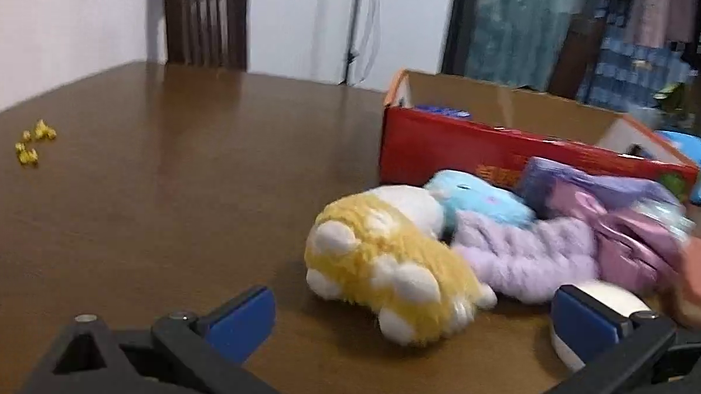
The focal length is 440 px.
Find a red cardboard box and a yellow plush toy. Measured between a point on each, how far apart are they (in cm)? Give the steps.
Red cardboard box: at (421, 133), depth ≈ 37.0 cm
Yellow plush toy: at (369, 257), depth ≈ 21.3 cm
Difference in the image plane ≈ 8.3 cm
Depth difference = 37.0 - 21.3 = 15.7 cm
Total distance = sqrt(difference in the image plane^2 + depth difference^2) = sqrt(8.3^2 + 15.7^2) = 17.8 cm
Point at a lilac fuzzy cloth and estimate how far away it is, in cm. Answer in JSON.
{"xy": [526, 265], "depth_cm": 25.4}
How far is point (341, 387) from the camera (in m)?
0.190
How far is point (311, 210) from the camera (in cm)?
33.5
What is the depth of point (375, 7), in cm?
181.0
